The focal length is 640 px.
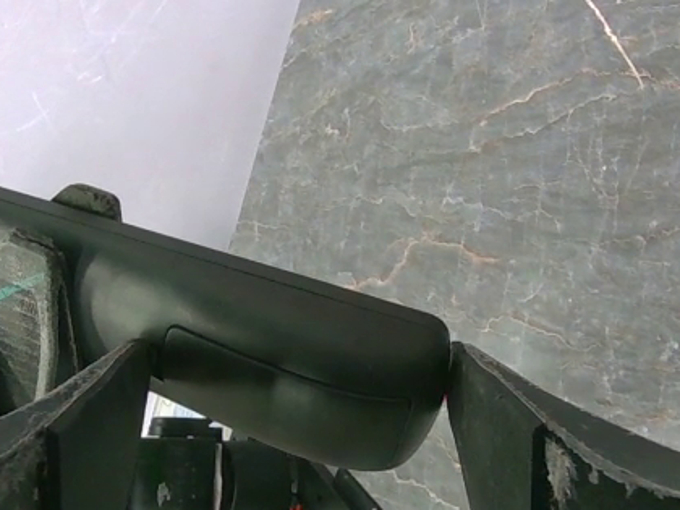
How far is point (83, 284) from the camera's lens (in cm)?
14.6

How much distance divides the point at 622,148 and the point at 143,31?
48.8 centimetres

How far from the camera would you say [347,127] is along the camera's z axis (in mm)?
527

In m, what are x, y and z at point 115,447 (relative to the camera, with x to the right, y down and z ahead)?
(-0.044, 0.038, 0.121)

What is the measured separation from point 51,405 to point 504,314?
0.975 ft

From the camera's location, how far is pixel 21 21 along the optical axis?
0.577m

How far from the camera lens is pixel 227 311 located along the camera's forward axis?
0.139m

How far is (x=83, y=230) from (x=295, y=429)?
0.069 metres

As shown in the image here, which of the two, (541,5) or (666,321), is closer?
(666,321)

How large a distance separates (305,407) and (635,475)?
73 mm

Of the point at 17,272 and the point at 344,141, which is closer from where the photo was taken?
the point at 17,272

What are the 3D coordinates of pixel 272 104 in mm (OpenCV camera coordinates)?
(-69, -152, 645)

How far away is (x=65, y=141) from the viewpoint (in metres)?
0.629

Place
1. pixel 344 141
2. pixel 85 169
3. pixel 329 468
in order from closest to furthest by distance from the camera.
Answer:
pixel 329 468 < pixel 344 141 < pixel 85 169

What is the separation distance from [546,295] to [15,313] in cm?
27.2

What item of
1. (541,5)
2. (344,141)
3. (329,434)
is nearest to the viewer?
(329,434)

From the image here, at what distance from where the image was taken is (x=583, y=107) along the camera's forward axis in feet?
1.131

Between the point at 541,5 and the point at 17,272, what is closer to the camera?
the point at 17,272

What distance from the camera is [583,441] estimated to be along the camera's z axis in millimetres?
90

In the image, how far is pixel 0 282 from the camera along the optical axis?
146 millimetres

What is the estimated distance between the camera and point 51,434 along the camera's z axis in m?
0.091

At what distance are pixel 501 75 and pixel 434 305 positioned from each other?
14.8 centimetres

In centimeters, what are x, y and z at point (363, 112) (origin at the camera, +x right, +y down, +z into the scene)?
(1.8, -11.3, 51.0)
